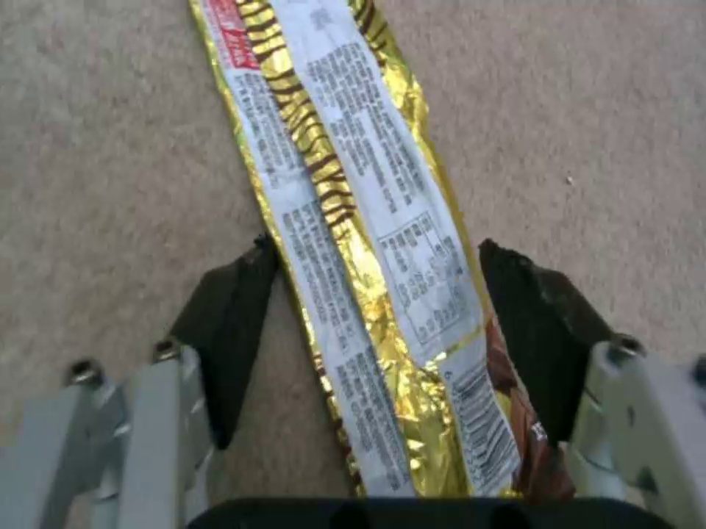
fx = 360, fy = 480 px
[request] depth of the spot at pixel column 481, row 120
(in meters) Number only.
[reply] 0.160
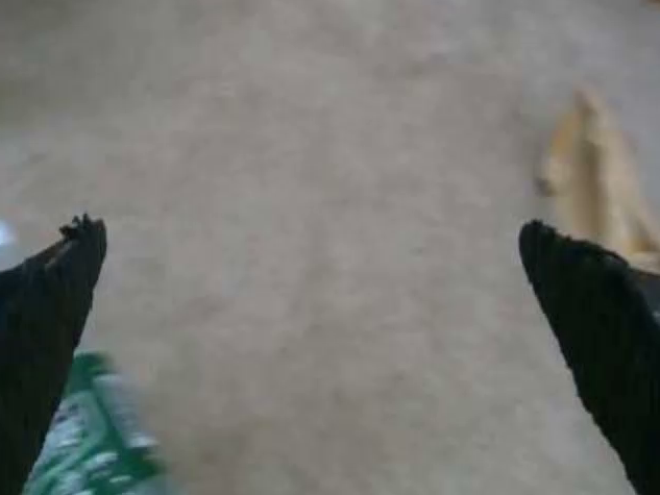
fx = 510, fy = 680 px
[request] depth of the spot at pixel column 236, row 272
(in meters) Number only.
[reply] 0.329
